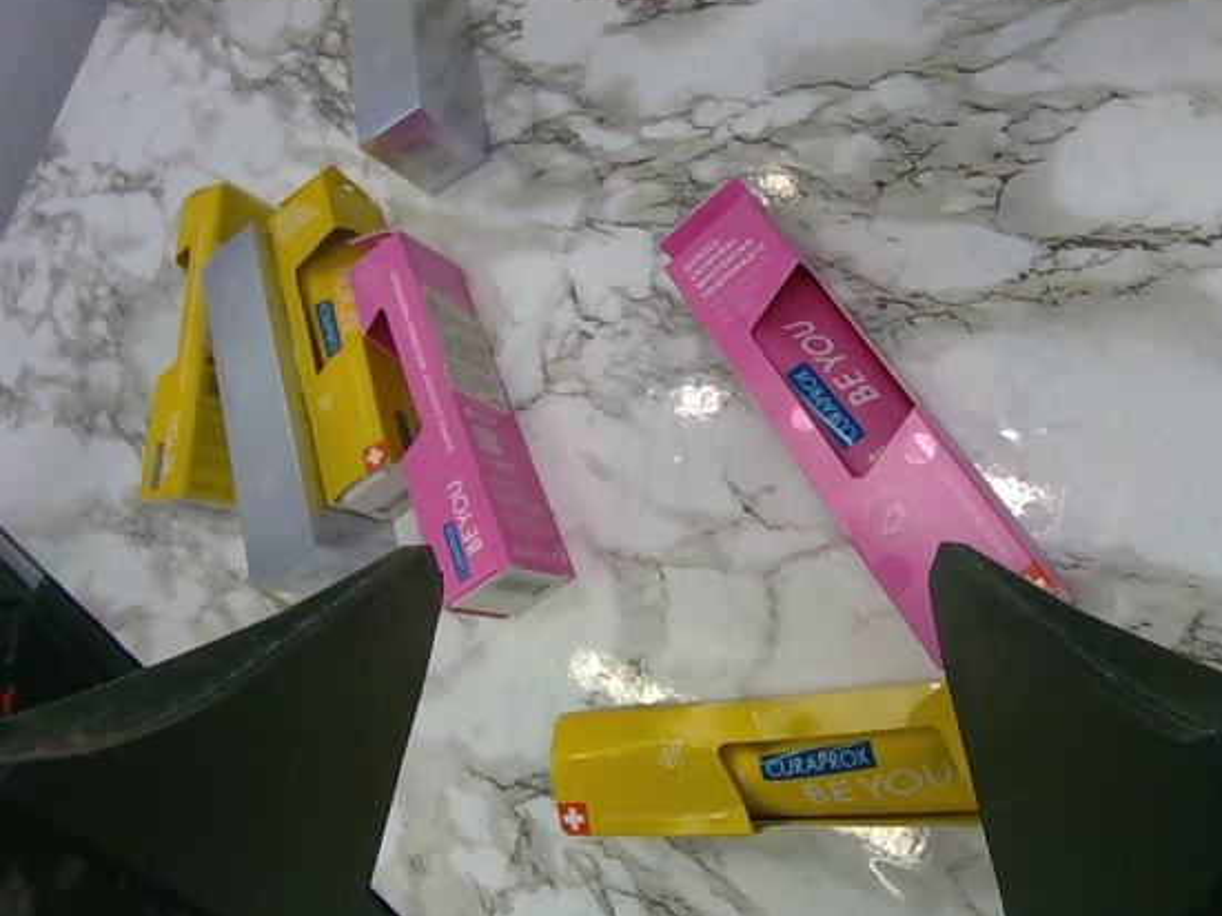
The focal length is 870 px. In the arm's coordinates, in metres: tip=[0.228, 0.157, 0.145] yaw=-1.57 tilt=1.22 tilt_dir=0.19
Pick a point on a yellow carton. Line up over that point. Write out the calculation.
Yellow carton: pixel (850, 757)
Spot straight below the gripper: (897, 632)
Error right in the picture ≈ -0.006 m
Error up in the picture ≈ -0.034 m
Picture right, in the arm's axes = (cos(yaw), sin(yaw)) = (cos(-1.57), sin(-1.57)) = (0.001, -1.000)
Picture up, in the arm's axes = (-sin(yaw), cos(yaw)) = (1.000, 0.001)
Move = error right × picture right + error up × picture up = -0.006 × (0.001, -1.000) + (-0.034) × (1.000, 0.001) = (-0.034, 0.006) m
Goal = tip + move = (0.228, 0.157) + (-0.034, 0.006) = (0.194, 0.163) m
Length of the move = √((-0.034)² + 0.006²) = 0.035 m
Lined up before the move (within 0.02 m)? 0.035 ≥ 0.02, so no
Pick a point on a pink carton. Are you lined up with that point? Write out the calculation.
Pink carton: pixel (899, 484)
Spot straight below the gripper: (897, 632)
Error right in the picture ≈ 0.013 m
Error up in the picture ≈ 0.036 m
Picture right, in the arm's axes = (cos(yaw), sin(yaw)) = (cos(-1.57), sin(-1.57)) = (0.001, -1.000)
Picture up, in the arm's axes = (-sin(yaw), cos(yaw)) = (1.000, 0.001)
Move = error right × picture right + error up × picture up = 0.013 × (0.001, -1.000) + 0.036 × (1.000, 0.001) = (0.036, -0.013) m
Goal = tip + move = (0.228, 0.157) + (0.036, -0.013) = (0.264, 0.144) m
Length of the move = √(0.036² + (-0.013)²) = 0.038 m
Lined up (within 0.02 m)? 0.038 ≥ 0.02, so no
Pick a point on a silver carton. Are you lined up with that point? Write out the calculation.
Silver carton: pixel (415, 85)
Spot straight below the gripper: (897, 632)
Error right in the picture ≈ -0.173 m
Error up in the picture ≈ 0.229 m
Picture right, in the arm's axes = (cos(yaw), sin(yaw)) = (cos(-1.57), sin(-1.57)) = (0.001, -1.000)
Picture up, in the arm's axes = (-sin(yaw), cos(yaw)) = (1.000, 0.001)
Move = error right × picture right + error up × picture up = -0.173 × (0.001, -1.000) + 0.229 × (1.000, 0.001) = (0.229, 0.173) m
Goal = tip + move = (0.228, 0.157) + (0.229, 0.173) = (0.457, 0.330) m
Length of the move = √(0.229² + 0.173²) = 0.287 m
Lined up (within 0.02 m)? 0.287 ≥ 0.02, so no
